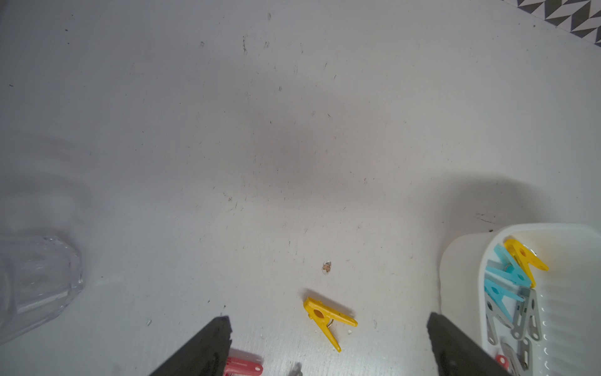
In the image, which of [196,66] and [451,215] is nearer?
[196,66]

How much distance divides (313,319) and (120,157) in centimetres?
23.2

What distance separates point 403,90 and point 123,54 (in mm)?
304

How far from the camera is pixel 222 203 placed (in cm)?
20.6

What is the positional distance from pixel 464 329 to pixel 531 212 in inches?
7.59

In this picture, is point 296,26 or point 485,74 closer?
point 296,26

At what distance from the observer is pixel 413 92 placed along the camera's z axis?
26.1 cm

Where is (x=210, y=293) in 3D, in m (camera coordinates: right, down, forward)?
(-0.091, 0.088, 0.196)

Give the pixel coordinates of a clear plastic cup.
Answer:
(36, 283)

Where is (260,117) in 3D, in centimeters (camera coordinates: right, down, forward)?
(-5.0, -7.4, 22.3)

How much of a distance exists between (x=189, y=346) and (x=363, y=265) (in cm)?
18.4

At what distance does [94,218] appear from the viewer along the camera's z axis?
18.6cm

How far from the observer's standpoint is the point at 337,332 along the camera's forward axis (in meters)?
0.212

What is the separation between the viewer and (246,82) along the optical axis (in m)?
0.225

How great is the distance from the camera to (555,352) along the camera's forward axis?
240 mm

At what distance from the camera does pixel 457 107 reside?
0.270 meters

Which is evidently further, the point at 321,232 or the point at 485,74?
the point at 485,74

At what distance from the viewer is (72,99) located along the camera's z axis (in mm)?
194
